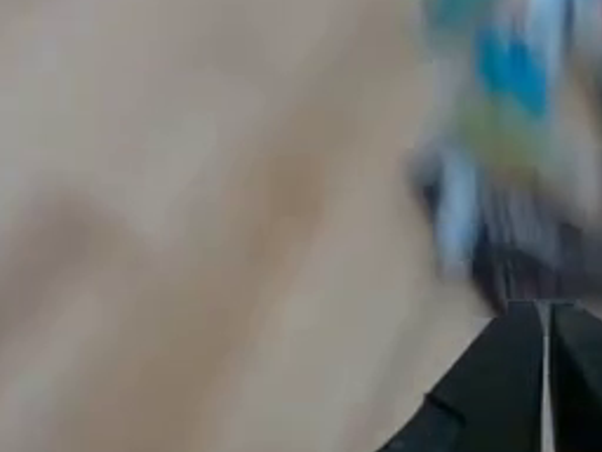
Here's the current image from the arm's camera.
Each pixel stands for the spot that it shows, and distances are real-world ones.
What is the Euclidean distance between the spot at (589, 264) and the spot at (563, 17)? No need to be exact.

11 centimetres

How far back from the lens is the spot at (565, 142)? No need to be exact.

29 centimetres

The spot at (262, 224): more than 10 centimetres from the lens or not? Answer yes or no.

yes

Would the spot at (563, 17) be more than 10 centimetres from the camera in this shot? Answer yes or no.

yes

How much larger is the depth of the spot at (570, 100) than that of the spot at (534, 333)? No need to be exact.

21 centimetres

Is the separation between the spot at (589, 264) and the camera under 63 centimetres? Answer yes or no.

yes

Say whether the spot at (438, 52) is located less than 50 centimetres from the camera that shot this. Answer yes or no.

yes

